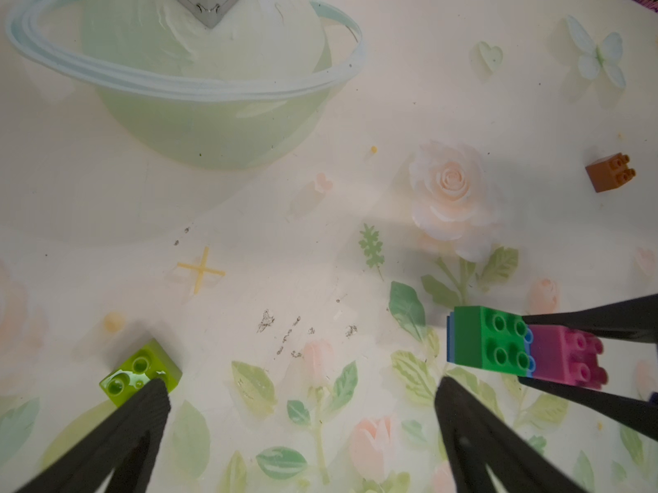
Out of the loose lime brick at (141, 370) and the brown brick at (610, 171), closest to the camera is the loose lime brick.
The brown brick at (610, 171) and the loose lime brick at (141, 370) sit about 49.1 cm from each other.
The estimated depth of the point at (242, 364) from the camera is 20.0 cm.
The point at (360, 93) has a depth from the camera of 26.5 cm.
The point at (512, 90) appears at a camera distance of 33.6 cm.
